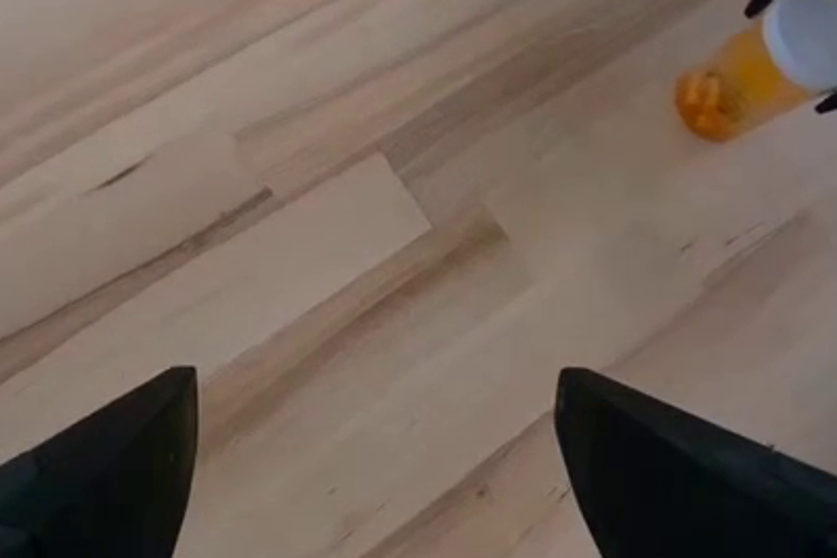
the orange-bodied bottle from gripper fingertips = 10 inches
